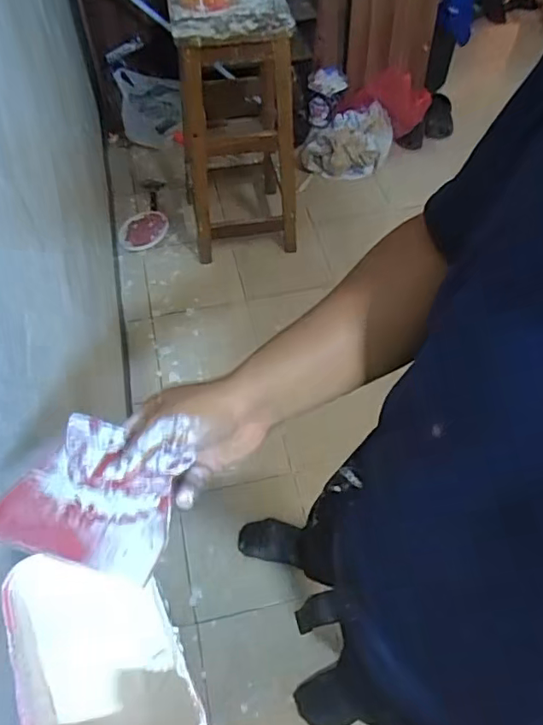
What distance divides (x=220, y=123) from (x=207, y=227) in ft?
2.434

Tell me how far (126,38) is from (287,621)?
2.179 m

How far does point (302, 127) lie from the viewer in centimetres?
234.2

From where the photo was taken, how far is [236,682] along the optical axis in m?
1.127

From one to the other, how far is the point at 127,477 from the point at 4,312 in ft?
1.148

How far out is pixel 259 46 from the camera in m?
1.363

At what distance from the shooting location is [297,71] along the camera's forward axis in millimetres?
2191

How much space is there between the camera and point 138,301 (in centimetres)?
167.1

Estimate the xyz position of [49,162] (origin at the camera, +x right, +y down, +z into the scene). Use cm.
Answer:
(-47.0, -42.0, 115.5)

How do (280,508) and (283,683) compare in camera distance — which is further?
(280,508)

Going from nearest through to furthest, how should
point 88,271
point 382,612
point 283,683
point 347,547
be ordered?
point 382,612 < point 347,547 < point 283,683 < point 88,271

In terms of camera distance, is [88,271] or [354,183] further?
[354,183]

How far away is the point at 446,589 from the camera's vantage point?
28.1cm

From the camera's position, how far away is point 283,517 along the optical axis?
1.408 m

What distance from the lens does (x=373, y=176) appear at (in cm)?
203.0

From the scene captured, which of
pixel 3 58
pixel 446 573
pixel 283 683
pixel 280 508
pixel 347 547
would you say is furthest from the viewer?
pixel 280 508

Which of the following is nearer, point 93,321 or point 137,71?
point 93,321

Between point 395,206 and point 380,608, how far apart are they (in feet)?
6.289

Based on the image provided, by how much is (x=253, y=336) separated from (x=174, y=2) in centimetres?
88.3

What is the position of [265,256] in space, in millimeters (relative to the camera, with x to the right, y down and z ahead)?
(-19, -351, 1822)

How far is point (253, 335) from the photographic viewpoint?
1.656 m

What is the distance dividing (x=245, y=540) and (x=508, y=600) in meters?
1.068

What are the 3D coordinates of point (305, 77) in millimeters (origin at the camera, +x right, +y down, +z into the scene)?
(135, -1153, 2228)
